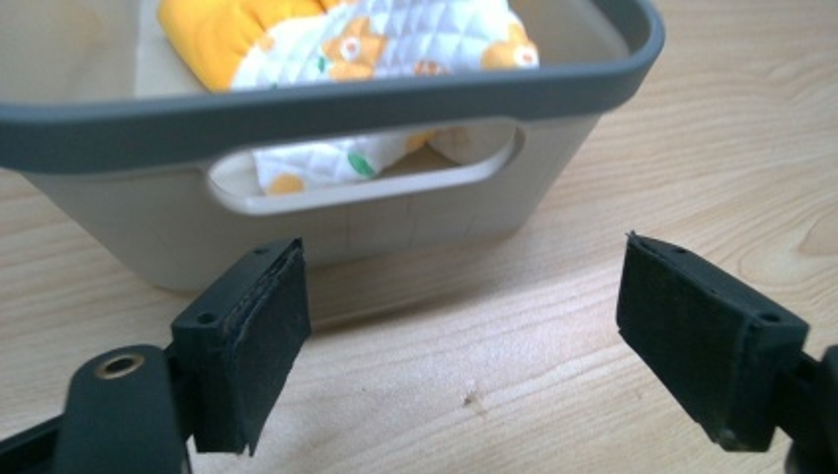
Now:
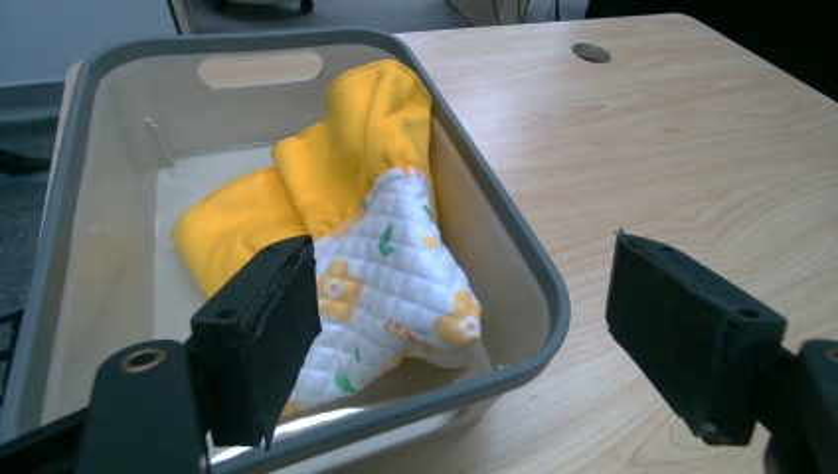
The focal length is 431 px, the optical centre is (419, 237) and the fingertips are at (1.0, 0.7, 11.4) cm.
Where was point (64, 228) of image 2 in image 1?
out of view
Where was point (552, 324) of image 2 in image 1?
[635, 49]
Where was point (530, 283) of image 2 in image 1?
[599, 30]
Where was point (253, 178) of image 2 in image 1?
out of view
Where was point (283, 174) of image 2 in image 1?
out of view
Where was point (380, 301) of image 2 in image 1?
[410, 46]
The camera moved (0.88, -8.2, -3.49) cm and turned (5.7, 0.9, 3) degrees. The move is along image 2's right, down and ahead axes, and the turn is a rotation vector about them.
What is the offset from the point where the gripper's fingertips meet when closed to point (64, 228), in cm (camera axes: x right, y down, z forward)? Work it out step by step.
In image 1: out of view, so can't triangulate
Estimated depth ≈ 17.5 cm
Right of the camera ≈ -14.6 cm
Down from the camera ≈ -0.4 cm
Offset = (right, down, depth) - fingertips = (-14.6, -0.4, 17.5) - (1.0, 0.7, 11.4) = (-15.6, -1.1, 6.1) cm
Between the fingers? no
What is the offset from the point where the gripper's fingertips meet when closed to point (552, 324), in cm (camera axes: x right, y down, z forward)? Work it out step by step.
In image 1: (635, 49)
Lens distortion: small
Without the rotation = (635, 49) rotated by (-5.7, -0.9, -3) degrees = (610, 89)
Disparity in y = 89 - 324 = -235 px
Pixels from centre = 89 - 237 = -148 px
Depth = (focal length × move down - pixels from centre × move ahead) / disparity = (431 × (-8.2) - (-148) × (-3.49)) / (-235) = (-3534.2 - 516.52) / (-235) = -4050.72 / (-235) = 17.2 cm
Right of the camera = (x - centre x) × depth / focal length = (552 - 419) × 17.2 / 431 = 5.3 cm
Down from the camera = (y - centre y) × depth / focal length = (324 - 237) × 17.2 / 431 = 3.5 cm
Offset = (right, down, depth) - fingertips = (5.3, 3.5, 17.2) - (1.0, 0.7, 11.4) = (4.3, 2.8, 5.8) cm
Between the fingers? no
